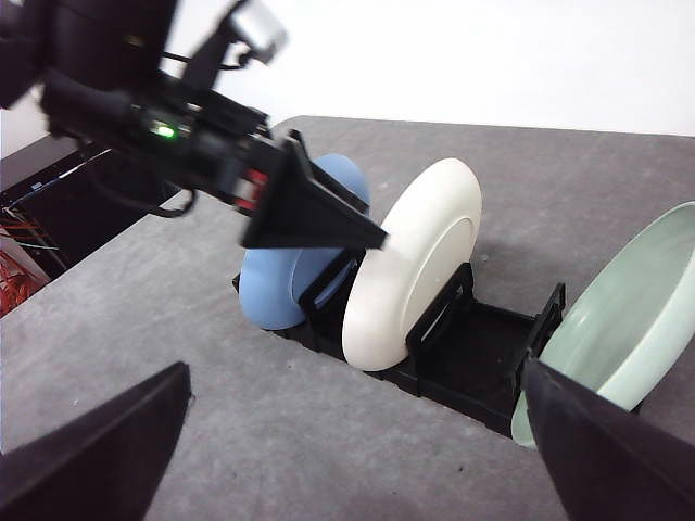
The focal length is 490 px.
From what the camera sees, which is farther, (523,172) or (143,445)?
(523,172)

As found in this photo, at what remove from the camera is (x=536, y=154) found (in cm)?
70.1

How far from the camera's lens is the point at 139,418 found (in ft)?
0.318

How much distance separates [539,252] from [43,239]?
158.6 centimetres

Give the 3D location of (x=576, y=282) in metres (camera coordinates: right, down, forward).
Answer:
(0.223, 0.024, 0.503)

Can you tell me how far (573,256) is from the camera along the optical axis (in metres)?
0.530

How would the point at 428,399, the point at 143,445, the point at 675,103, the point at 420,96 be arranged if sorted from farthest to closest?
the point at 420,96 → the point at 675,103 → the point at 428,399 → the point at 143,445

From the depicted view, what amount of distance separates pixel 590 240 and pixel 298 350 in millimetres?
344

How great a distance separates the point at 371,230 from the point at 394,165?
50.1 cm

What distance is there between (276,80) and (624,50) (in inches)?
27.51

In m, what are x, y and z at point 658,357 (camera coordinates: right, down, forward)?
(0.155, 0.051, 0.254)

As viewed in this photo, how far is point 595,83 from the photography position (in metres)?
0.665

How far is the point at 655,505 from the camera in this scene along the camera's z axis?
76 millimetres

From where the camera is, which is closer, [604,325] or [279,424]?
[604,325]

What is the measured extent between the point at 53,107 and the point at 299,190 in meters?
0.146

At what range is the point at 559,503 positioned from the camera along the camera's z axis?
1.160 feet

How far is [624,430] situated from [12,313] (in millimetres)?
937

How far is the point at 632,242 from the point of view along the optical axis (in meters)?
0.393

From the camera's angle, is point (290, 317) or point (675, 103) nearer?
point (290, 317)

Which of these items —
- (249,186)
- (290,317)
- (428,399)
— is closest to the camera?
(249,186)

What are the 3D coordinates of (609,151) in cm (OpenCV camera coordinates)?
(33.5, -14.3, 65.5)

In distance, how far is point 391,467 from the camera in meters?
0.410

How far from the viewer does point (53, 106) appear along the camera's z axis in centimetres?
28.0
